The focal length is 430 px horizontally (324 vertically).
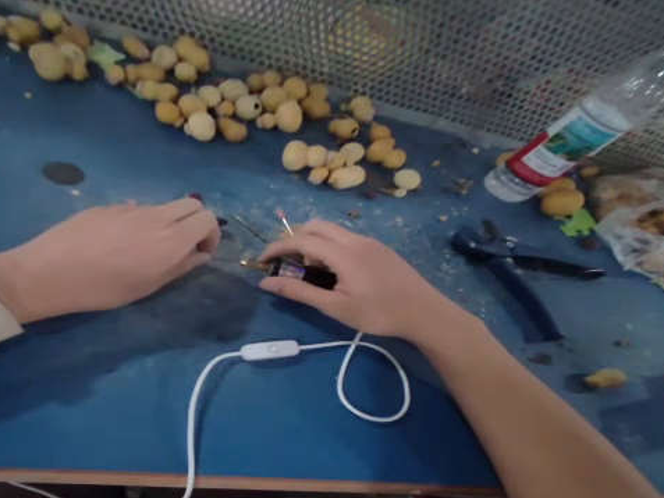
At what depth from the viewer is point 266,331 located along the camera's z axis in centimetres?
32.1

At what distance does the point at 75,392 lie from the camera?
0.224 meters

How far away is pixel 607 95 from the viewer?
0.561 m

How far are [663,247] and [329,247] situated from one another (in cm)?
47.7

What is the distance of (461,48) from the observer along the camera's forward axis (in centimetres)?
62.2

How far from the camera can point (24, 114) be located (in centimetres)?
39.3

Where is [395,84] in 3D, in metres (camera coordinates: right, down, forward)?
(0.062, -0.239, 0.639)

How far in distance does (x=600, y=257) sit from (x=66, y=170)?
615 mm

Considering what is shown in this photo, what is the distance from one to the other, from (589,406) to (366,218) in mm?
313

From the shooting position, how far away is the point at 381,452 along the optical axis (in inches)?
11.19

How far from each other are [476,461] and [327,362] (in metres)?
0.149

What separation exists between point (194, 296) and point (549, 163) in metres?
0.448

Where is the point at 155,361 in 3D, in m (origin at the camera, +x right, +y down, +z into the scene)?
(-0.117, 0.098, 0.265)

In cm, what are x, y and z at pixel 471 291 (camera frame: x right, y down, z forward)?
(13.5, 6.1, 47.5)

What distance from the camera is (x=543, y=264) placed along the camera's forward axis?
0.548 metres

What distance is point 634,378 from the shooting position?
484 mm

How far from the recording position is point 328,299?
0.334m

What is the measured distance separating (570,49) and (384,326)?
50.1cm
